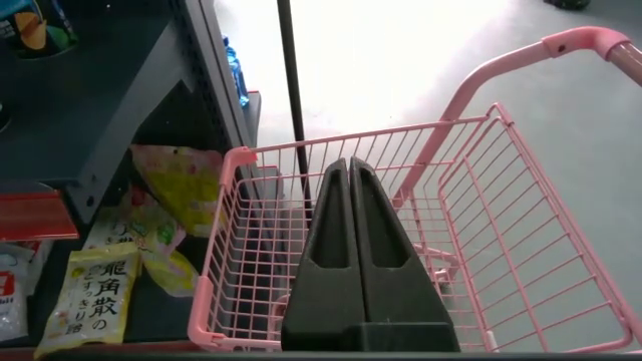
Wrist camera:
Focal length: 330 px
Need depth of the spot at (207, 314) from the camera. Measure in centimetres.
Answer: The spot at (207, 314) is at a depth of 38.4 cm.
depth of the spot at (208, 312)
Measure in centimetres.
Answer: Seen from the camera, the spot at (208, 312) lies at a depth of 38.8 cm.
The spot at (239, 199) from the spot at (207, 314), distance in centimetres?
Answer: The spot at (239, 199) and the spot at (207, 314) are 26.8 cm apart.
Report the depth value at the spot at (239, 199). Measure in centimetres.
Answer: The depth of the spot at (239, 199) is 62.3 cm.
